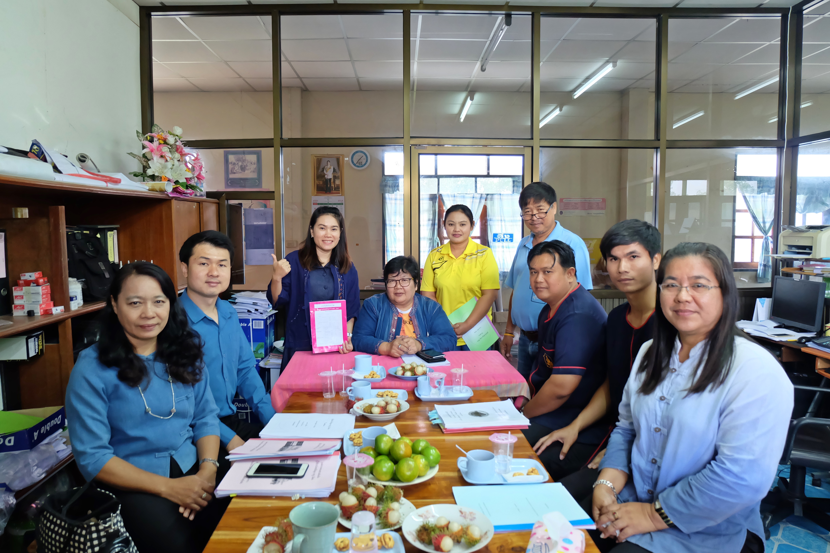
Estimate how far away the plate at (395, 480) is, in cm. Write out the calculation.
Edges: (367, 480), (439, 469)
Real size ≈ 20.7 cm
Apparent size = √((439 − 367)² + (480 − 469)²) = 73 px
Focal length ≈ 550 px
Distance = focal length × real size / apparent size = 550 × 20.7 / 73 = 156.0 cm
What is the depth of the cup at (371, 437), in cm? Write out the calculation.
Edges: (362, 432), (386, 432)
Real size ≈ 7.7 cm
Apparent size = 386 − 362 = 24 px
Distance = focal length × real size / apparent size = 550 × 7.7 / 24 = 176.5 cm
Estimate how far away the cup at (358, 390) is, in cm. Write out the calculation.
Edges: (348, 389), (371, 389)
Real size ≈ 9.4 cm
Apparent size = 371 − 348 = 23 px
Distance = focal length × real size / apparent size = 550 × 9.4 / 23 = 224.8 cm
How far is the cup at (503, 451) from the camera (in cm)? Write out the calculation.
Edges: (503, 433), (503, 474)
Real size ≈ 11.9 cm
Apparent size = 474 − 433 = 41 px
Distance = focal length × real size / apparent size = 550 × 11.9 / 41 = 159.6 cm
